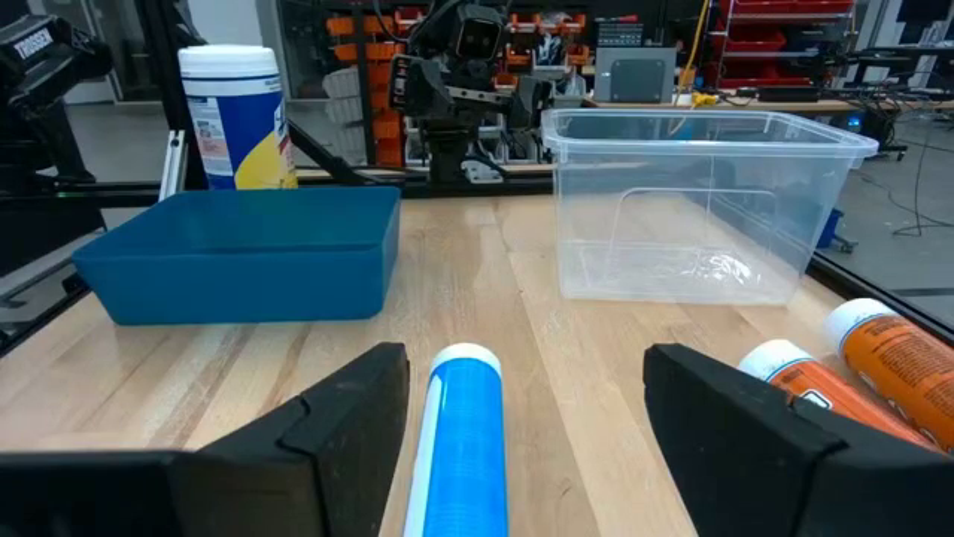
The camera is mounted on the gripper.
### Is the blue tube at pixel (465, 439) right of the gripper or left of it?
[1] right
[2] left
[2]

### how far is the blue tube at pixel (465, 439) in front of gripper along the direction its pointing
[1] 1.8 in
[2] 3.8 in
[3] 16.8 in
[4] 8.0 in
[2]

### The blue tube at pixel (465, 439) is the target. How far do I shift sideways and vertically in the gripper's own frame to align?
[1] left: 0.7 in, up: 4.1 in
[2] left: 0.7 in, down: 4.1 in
[2]

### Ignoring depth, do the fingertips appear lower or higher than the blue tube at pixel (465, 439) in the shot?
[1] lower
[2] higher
[2]

